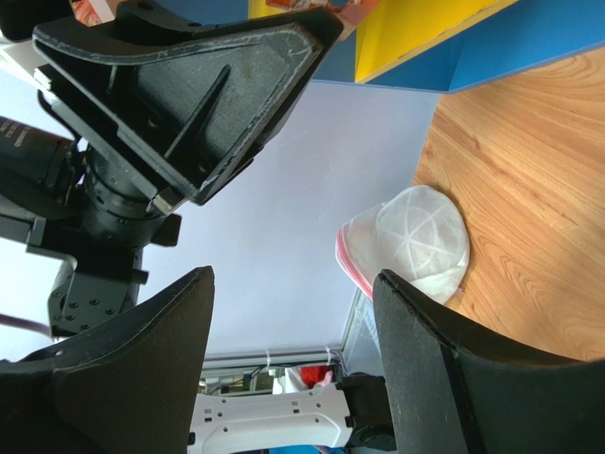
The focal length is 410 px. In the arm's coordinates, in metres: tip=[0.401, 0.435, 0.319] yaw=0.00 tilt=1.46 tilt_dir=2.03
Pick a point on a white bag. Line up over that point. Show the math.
White bag: pixel (405, 237)
Where the gripper would land: right of the image
Gap right in the image ≈ -0.353 m
Gap up in the image ≈ 0.088 m
Image right, in the arm's axes = (cos(yaw), sin(yaw)) = (cos(0.00), sin(0.00)) = (1.000, 0.000)
Image up, in the arm's axes = (-sin(yaw), cos(yaw)) = (0.000, 1.000)
Move = gap right × image right + gap up × image up = -0.353 × (1.000, 0.000) + 0.088 × (0.000, 1.000) = (-0.353, 0.088) m
New position = tip + move = (0.401, 0.435) + (-0.353, 0.088) = (0.048, 0.523) m
Length of the move = √((-0.353)² + 0.088²) = 0.364 m
Already lined up (within 0.02 m)? 0.364 ≥ 0.02, so no
